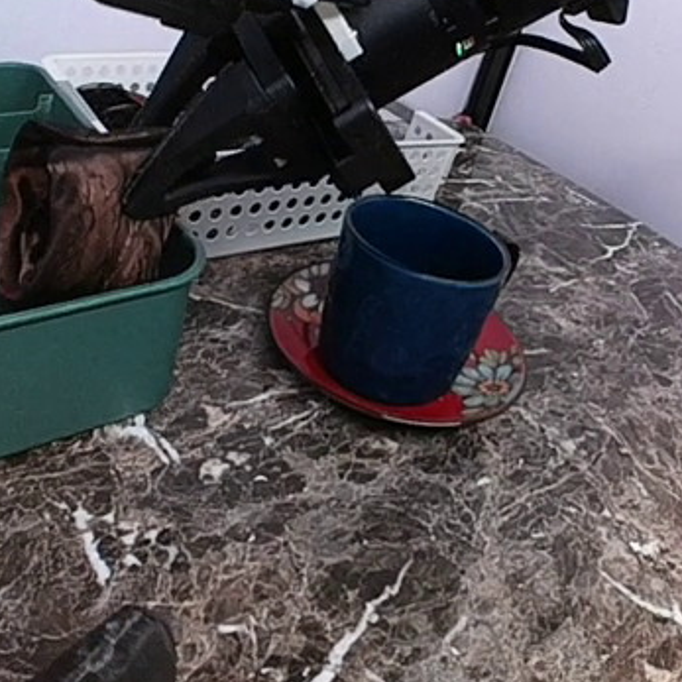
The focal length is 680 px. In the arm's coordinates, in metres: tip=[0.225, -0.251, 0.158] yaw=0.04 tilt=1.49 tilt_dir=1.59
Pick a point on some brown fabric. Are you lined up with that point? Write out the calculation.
Brown fabric: pixel (67, 244)
Spot straight below the gripper: below the image
Gap right in the image ≈ -0.130 m
Gap up in the image ≈ 0.145 m
Image right, in the arm's axes = (cos(yaw), sin(yaw)) = (cos(0.04), sin(0.04)) = (0.999, 0.040)
Image up, in the arm's axes = (-sin(yaw), cos(yaw)) = (-0.040, 0.999)
Move = gap right × image right + gap up × image up = -0.130 × (0.999, 0.040) + 0.145 × (-0.040, 0.999) = (-0.136, 0.140) m
Goal = tip + move = (0.225, -0.251) + (-0.136, 0.140) = (0.089, -0.111) m
Length of the move = √((-0.136)² + 0.140²) = 0.195 m
Lined up (within 0.02 m)? 0.195 ≥ 0.02, so no
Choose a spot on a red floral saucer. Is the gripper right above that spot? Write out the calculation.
Red floral saucer: pixel (486, 388)
Spot straight below the gripper: below the image
Gap right in the image ≈ 0.069 m
Gap up in the image ≈ 0.259 m
Image right, in the arm's axes = (cos(yaw), sin(yaw)) = (cos(0.04), sin(0.04)) = (0.999, 0.040)
Image up, in the arm's axes = (-sin(yaw), cos(yaw)) = (-0.040, 0.999)
Move = gap right × image right + gap up × image up = 0.069 × (0.999, 0.040) + 0.259 × (-0.040, 0.999) = (0.059, 0.262) m
Goal = tip + move = (0.225, -0.251) + (0.059, 0.262) = (0.284, 0.011) m
Length of the move = √(0.059² + 0.262²) = 0.269 m
Lined up (within 0.02 m)? 0.269 ≥ 0.02, so no
